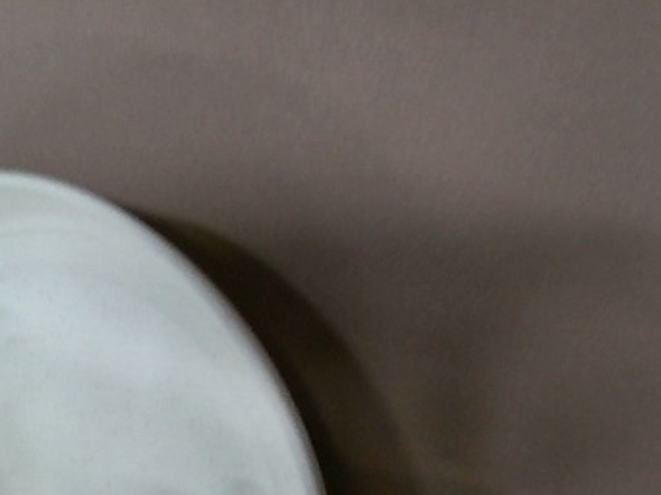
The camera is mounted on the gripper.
Give me the range from the camera to the plate at <86, 379>. Answer in inches.
=> 8.1 inches
Say the depth of the spot at <422, 443>. Answer in inches.
=> 6.7 inches
What distance separates the spot at <389, 60> from the spot at <298, 107> in inches?
=> 1.0 inches
Using depth, how far is the plate at <86, 379> from the spot at <482, 267> in inches?
=> 4.4 inches
The spot at <482, 267> is how far from the camera in inches?
=> 6.5 inches
I'd like the distance from the camera to the spot at <321, 302>. Answer in inches.
=> 7.2 inches
